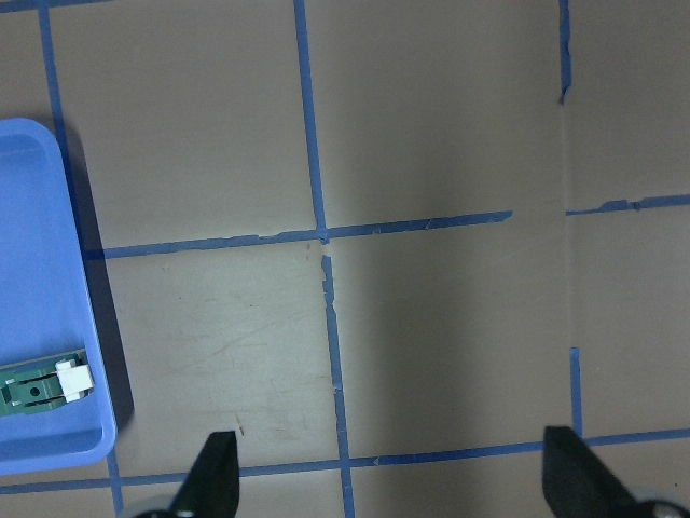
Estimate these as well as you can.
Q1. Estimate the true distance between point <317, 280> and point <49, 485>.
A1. It's about 35.6 cm.

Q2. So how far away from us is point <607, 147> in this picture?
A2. The depth is 47.6 cm.

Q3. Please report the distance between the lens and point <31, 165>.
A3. The depth is 47.9 cm.

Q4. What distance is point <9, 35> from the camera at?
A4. It's roughly 46.5 cm from the lens.

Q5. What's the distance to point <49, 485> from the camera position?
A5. Approximately 52.0 cm.

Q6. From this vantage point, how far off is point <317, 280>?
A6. Approximately 49.3 cm.

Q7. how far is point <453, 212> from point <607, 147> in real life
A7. Straight line: 15.8 cm.

